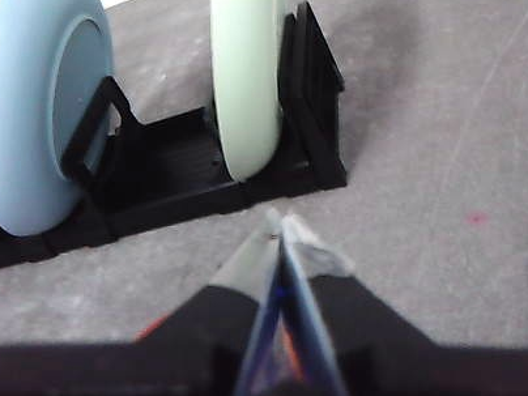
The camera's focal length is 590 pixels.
**Question:** Is the gripper going to be short of the blue plate at (46, 52) even after moving 5in in the direction it points?
Options: Yes | No
**Answer:** Yes

**Question:** Do I correct left or right to get aligned with the blue plate at (46, 52)?
Options: left | right
**Answer:** left

